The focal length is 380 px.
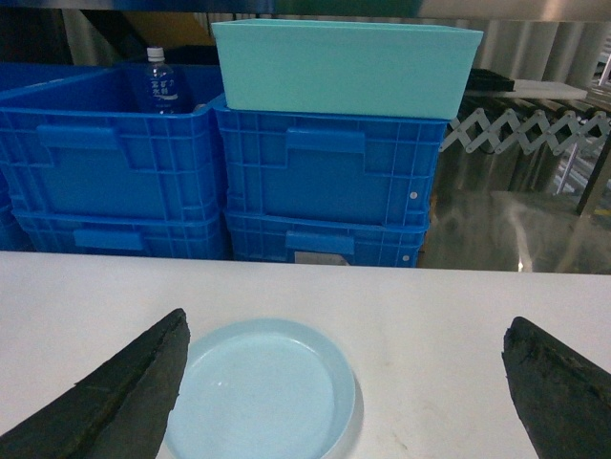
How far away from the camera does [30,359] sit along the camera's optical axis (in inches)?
15.96

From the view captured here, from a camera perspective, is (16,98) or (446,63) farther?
(16,98)

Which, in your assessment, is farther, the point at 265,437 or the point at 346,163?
the point at 346,163

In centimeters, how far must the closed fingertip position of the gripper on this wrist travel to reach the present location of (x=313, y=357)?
32.5

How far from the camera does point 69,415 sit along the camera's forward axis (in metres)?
0.06

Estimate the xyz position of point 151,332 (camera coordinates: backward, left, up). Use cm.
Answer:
(-8.7, 3.7, -2.2)

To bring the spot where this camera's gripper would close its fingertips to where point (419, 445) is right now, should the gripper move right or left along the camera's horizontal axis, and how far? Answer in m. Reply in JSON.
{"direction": "right", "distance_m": 0.085}

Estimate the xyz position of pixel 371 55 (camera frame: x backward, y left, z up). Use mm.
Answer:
(-448, -71, 215)

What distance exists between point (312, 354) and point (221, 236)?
10.78 inches

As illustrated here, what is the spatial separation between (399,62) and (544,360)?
0.44 meters

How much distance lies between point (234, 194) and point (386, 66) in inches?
10.76

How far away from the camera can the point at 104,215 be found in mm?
562

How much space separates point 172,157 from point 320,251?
0.25 meters

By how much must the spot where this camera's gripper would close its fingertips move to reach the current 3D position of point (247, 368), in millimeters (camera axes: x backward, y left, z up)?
(-294, 75, -113)

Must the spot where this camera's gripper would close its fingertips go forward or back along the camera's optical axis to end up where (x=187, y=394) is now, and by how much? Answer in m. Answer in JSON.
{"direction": "forward", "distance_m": 0.265}

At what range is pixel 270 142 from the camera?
0.52m

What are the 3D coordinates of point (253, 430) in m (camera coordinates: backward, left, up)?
(-0.336, 0.051, -0.171)

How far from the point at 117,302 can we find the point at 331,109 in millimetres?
365

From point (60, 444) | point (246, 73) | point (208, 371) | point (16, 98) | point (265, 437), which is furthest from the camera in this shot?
point (16, 98)

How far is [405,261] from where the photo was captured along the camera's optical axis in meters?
0.60

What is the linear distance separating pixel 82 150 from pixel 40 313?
215mm

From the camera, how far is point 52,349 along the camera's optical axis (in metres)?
0.42

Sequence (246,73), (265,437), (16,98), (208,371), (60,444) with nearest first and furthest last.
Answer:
1. (60,444)
2. (265,437)
3. (208,371)
4. (246,73)
5. (16,98)

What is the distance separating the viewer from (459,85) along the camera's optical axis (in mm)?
459

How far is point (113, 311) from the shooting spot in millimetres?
469

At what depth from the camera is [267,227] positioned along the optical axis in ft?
1.92
